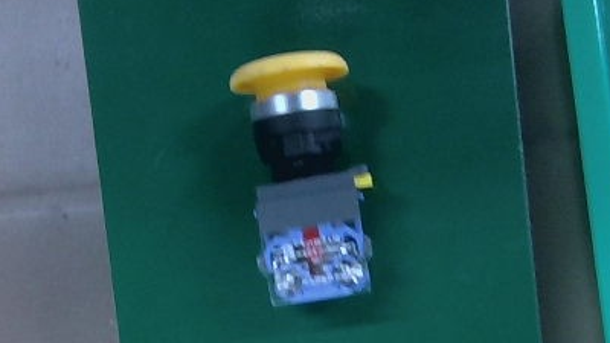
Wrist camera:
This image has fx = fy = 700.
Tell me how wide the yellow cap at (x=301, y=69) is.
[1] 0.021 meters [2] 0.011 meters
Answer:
2
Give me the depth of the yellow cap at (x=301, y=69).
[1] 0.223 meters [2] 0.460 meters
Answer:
1
